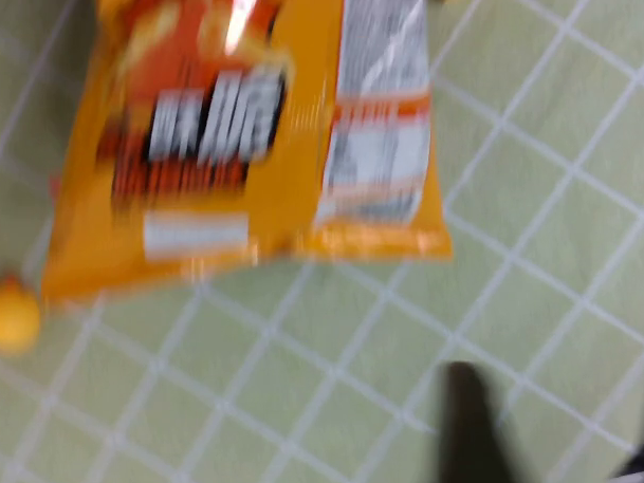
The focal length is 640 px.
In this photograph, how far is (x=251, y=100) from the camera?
23.0cm

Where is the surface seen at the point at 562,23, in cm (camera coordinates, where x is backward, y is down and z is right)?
(-30.3, -10.2, 11.2)

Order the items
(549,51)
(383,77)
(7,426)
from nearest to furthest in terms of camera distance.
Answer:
(383,77) → (549,51) → (7,426)

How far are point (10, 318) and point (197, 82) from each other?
0.169 m

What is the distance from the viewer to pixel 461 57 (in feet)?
1.012

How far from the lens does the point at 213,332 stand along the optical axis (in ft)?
1.104

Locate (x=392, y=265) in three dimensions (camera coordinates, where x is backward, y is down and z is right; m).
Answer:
(-0.326, 0.012, 0.036)

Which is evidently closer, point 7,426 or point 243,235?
point 243,235

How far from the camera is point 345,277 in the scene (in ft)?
1.075

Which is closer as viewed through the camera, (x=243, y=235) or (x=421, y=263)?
(x=243, y=235)

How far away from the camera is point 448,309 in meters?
0.326

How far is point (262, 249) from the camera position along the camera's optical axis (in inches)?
9.11

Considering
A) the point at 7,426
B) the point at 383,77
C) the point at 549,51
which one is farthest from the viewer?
the point at 7,426

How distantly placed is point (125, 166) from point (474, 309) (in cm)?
18.4

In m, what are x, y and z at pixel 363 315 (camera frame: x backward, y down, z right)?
(-0.330, 0.038, 0.021)

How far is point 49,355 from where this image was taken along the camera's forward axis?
0.343 metres

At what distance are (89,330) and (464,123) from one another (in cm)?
22.1

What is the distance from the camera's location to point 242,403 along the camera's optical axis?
34.1 cm

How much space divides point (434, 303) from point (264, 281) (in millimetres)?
88

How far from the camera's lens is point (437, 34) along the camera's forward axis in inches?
12.11

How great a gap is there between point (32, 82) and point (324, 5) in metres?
0.175

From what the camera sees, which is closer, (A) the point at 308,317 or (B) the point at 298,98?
(B) the point at 298,98

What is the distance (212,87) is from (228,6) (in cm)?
2.8
